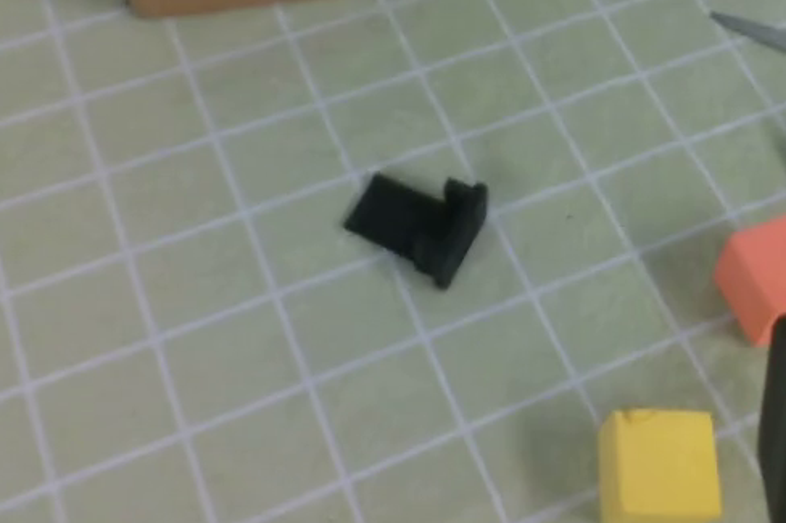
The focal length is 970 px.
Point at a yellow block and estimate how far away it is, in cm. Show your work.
Pixel: (661, 467)
Edge pixels: (598, 470), (717, 470)
Span in the image = 717 - 598 = 119 px
True span: about 4.3 cm
Distance from the camera = focal length * true span / span in the image = 970 * 4.3 / 119 = 35.1 cm
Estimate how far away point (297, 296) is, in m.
0.397
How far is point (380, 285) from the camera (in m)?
0.401
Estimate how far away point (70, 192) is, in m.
0.414
